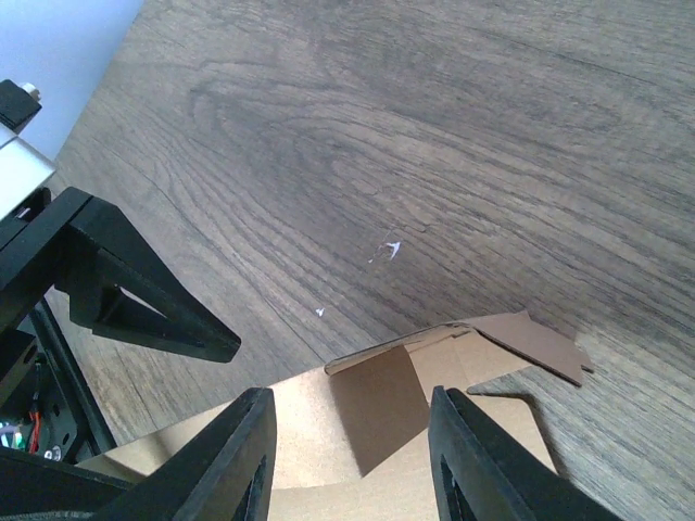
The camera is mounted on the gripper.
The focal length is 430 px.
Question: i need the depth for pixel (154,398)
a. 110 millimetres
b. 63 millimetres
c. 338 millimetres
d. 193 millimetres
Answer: c

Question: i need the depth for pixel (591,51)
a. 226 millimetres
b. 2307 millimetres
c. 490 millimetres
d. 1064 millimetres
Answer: a

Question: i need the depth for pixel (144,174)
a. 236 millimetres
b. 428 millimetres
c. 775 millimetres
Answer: b

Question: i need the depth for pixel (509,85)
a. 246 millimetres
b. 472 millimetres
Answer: a

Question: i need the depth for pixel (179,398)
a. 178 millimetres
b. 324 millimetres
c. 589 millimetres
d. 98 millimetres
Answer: b

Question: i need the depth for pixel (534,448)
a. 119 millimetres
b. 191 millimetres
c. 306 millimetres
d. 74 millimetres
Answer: b

